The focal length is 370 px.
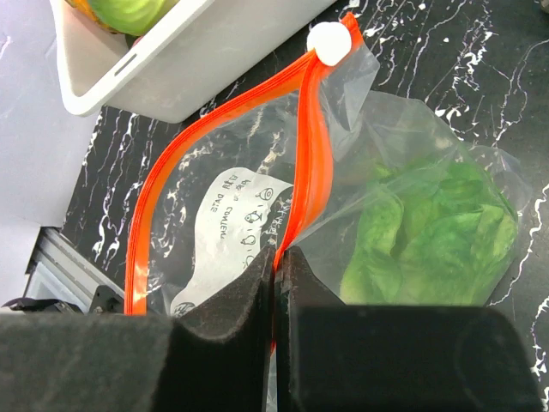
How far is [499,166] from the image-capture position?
311 millimetres

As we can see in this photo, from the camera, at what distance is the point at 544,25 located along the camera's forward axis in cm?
30.8

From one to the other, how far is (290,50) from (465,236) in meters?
0.304

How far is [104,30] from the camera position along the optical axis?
20.77 inches

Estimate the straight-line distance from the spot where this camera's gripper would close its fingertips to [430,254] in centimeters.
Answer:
17.7

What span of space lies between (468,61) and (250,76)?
0.261 meters

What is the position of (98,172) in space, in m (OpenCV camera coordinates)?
(-0.297, -0.057, 0.647)

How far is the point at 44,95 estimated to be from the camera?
0.632m

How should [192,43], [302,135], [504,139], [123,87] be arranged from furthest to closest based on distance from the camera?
[123,87] > [192,43] > [504,139] > [302,135]

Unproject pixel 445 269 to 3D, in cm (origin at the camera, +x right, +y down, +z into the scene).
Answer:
(13.5, 5.0, 28.3)

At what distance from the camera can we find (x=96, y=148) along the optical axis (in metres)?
0.659

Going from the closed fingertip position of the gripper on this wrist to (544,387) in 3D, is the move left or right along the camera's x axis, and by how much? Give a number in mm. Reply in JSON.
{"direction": "right", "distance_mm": 20}

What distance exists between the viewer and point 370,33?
0.400 metres

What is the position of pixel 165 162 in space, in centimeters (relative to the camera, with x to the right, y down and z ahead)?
(-5.7, -2.3, 20.0)

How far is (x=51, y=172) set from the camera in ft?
2.237

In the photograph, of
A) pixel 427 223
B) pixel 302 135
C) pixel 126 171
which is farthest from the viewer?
pixel 126 171

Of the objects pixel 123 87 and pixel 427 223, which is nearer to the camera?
pixel 427 223

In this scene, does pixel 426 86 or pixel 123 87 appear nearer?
pixel 426 86

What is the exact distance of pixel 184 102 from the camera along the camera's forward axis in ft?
1.615

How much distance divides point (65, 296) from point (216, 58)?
1.592 ft

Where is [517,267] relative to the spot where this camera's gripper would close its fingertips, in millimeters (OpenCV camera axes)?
(200, 32, 144)

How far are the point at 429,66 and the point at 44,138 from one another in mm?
620

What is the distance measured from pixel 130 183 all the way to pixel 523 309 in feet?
1.760

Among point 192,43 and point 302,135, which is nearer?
point 302,135

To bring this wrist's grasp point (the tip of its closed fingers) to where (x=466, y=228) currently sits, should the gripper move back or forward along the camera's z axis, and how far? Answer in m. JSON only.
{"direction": "forward", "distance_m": 0.133}

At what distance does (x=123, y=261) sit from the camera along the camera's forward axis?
576 mm

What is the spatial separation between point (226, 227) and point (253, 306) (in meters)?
0.100
